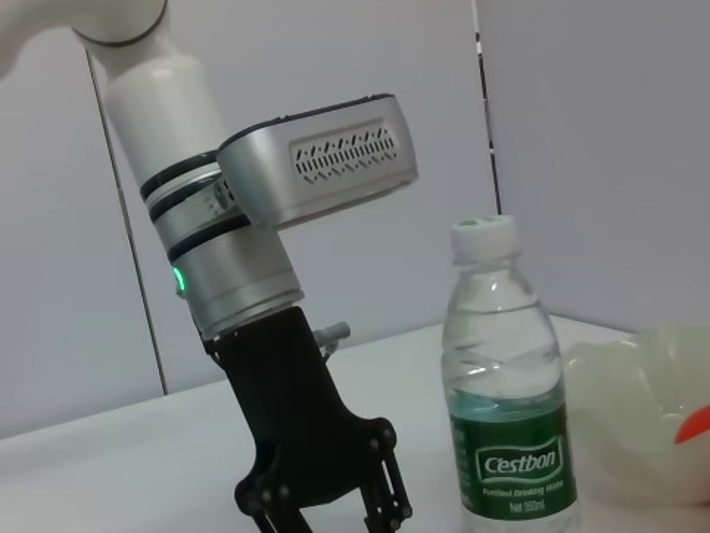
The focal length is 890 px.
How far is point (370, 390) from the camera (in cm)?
80.3
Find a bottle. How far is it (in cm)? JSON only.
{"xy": [503, 370], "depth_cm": 44.3}
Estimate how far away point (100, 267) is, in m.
0.870
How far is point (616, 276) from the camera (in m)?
0.832
